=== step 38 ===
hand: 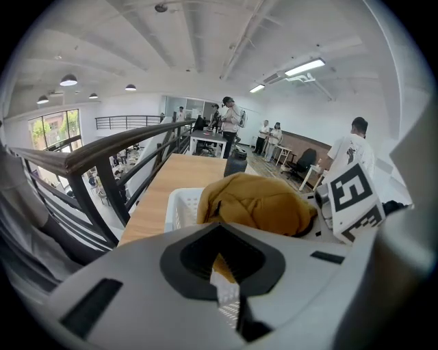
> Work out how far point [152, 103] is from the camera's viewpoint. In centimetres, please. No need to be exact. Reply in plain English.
Point [152, 103] has a depth from the camera of 445 centimeters.
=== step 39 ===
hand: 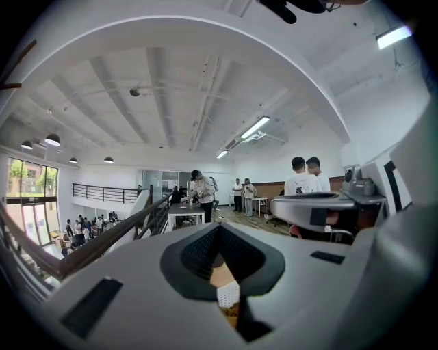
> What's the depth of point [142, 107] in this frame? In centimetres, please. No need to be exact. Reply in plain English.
The distance between the lens and point [142, 107] is 240 centimeters.
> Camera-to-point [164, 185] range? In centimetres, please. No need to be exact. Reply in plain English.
The depth of point [164, 185] is 607 centimeters.
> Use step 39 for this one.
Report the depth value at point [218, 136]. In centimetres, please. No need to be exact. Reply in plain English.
The estimated depth of point [218, 136] from the camera is 446 centimeters.
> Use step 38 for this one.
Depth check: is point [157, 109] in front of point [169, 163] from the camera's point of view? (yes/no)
No
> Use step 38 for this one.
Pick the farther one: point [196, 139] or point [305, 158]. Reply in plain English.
Seen from the camera, of point [196, 139] and point [305, 158] the further one is point [305, 158].
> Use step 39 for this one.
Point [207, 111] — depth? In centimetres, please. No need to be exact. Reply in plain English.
Along the camera's viewing axis, point [207, 111] is 270 centimeters out.
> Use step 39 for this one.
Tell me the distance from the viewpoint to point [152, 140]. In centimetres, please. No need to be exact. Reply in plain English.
The range from the camera to point [152, 140] is 467 centimeters.
